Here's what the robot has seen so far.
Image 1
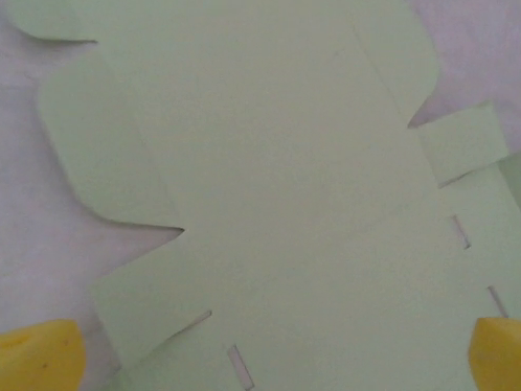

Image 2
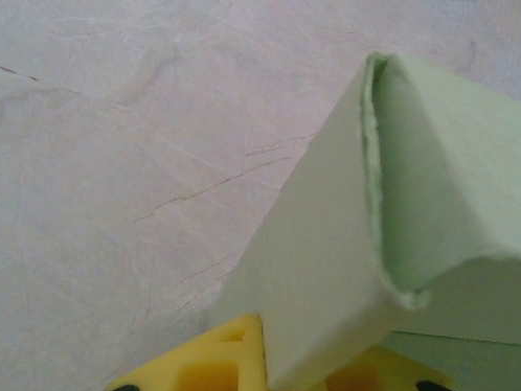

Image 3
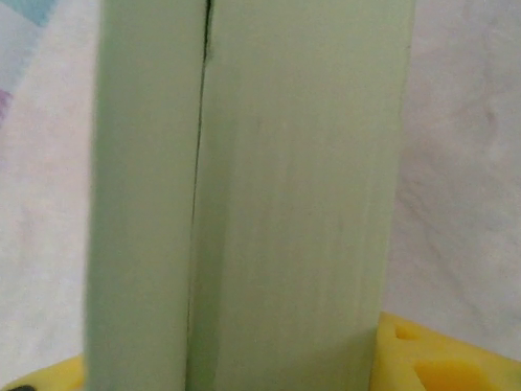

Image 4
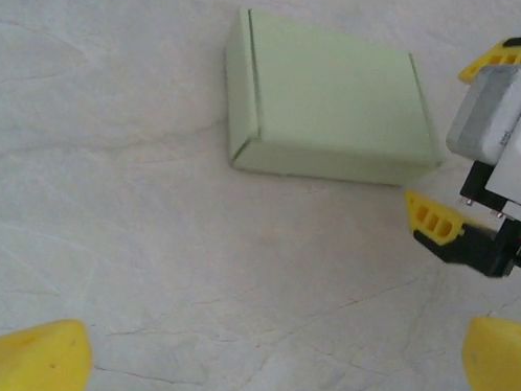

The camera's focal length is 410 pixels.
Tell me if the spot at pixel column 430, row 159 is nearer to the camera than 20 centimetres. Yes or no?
No.

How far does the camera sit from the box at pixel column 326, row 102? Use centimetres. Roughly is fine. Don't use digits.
Twenty-seven centimetres.

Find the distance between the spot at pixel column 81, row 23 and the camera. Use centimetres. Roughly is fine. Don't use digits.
Twenty-seven centimetres.

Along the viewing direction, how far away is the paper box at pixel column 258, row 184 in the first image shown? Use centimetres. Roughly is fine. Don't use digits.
Twenty-one centimetres.

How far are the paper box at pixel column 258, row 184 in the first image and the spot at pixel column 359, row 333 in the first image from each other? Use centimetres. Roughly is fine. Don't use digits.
Nine centimetres.

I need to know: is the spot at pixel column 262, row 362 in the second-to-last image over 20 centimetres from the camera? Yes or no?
No.

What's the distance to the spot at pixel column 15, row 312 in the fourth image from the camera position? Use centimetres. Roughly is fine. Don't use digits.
Twenty centimetres.

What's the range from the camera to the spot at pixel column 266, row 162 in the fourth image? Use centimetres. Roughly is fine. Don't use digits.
Twenty-seven centimetres.

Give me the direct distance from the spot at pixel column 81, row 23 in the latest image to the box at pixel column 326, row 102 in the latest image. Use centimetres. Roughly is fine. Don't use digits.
Seventeen centimetres.

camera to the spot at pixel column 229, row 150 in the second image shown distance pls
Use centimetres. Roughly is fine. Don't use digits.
Seventeen centimetres.

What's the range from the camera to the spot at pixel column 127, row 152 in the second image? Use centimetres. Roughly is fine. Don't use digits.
Fifteen centimetres.

